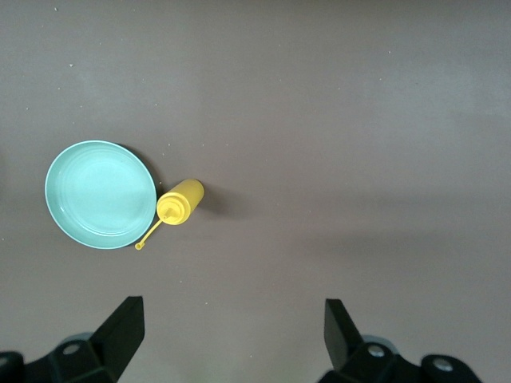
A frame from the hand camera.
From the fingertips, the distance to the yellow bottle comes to 28.5 centimeters.
